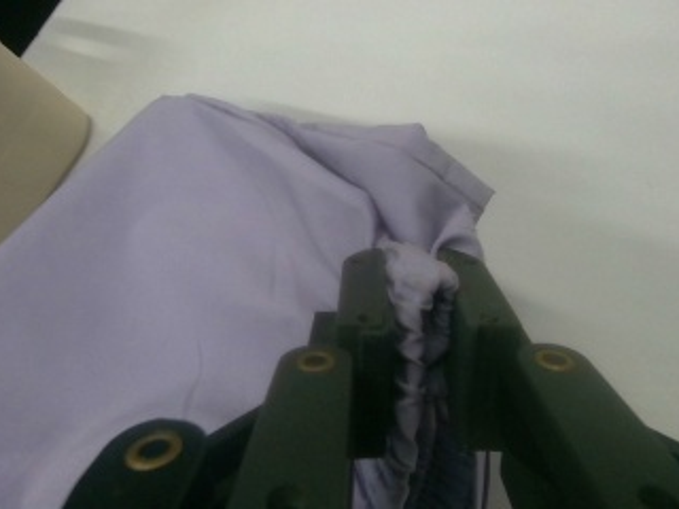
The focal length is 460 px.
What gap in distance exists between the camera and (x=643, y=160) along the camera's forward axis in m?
0.15

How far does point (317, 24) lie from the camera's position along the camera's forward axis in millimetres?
257

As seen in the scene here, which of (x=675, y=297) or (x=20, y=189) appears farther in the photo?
(x=20, y=189)

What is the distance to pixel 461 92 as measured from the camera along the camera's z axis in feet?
0.65

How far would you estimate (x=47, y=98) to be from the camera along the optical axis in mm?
285

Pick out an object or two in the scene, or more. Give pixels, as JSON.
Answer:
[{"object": "garment", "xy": [175, 297]}]

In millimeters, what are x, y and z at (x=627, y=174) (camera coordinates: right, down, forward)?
(101, -28, 156)

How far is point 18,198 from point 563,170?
303 mm

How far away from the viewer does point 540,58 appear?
0.617 ft

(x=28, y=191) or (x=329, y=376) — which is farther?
(x=28, y=191)

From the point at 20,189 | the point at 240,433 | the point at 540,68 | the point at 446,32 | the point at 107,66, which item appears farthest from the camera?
the point at 107,66

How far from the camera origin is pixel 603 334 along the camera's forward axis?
5.55 inches

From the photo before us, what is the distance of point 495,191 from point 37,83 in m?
0.27

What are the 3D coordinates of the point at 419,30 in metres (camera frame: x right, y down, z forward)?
(0.039, -0.109, 0.223)

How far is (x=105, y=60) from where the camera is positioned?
0.35 metres

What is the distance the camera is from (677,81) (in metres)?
0.16

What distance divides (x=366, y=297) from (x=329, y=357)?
0.01 meters
